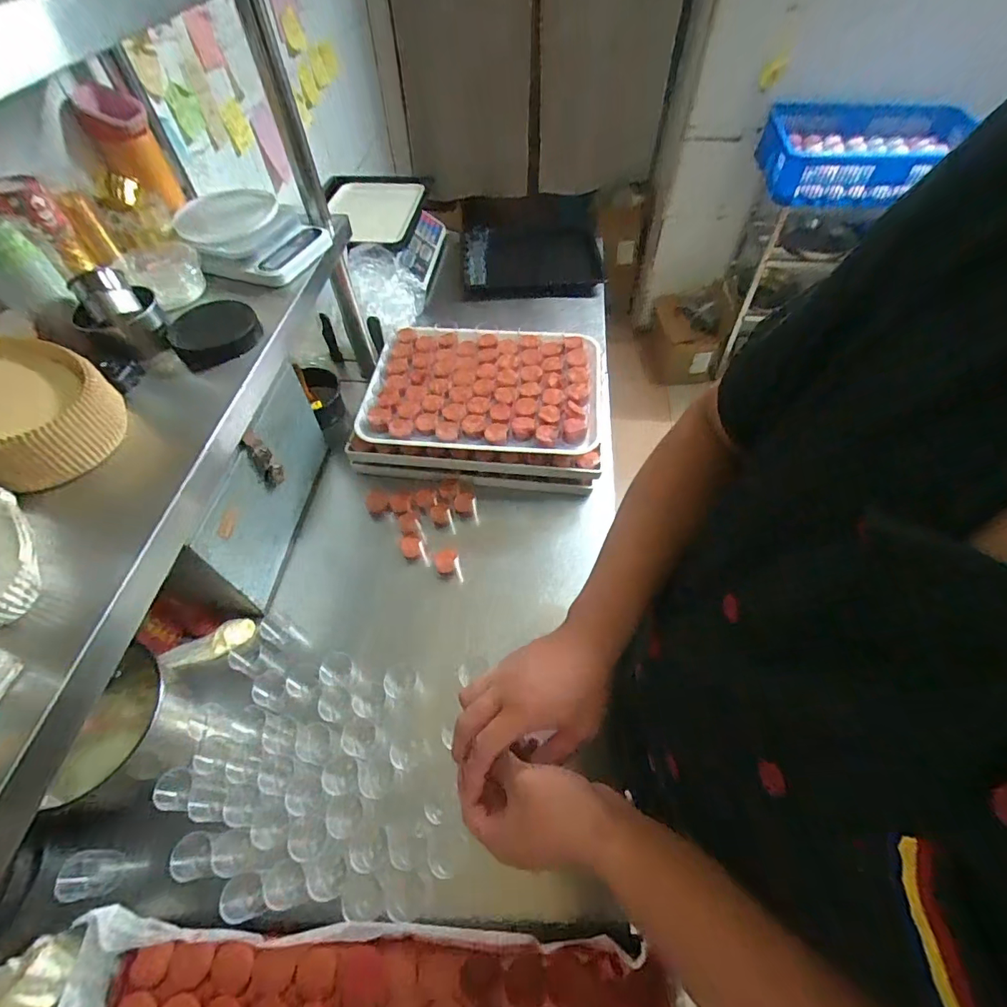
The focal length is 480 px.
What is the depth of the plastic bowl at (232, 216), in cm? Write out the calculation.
Endpoints: (183, 240), (267, 192)
Actual size ~ 15.2 cm
Size in the image = sqrt((267 - 183)**2 + (240 - 192)**2) = 97 px
Distance = focal length * actual size / size in the image = 480 * 15.2 / 97 = 75.2 cm
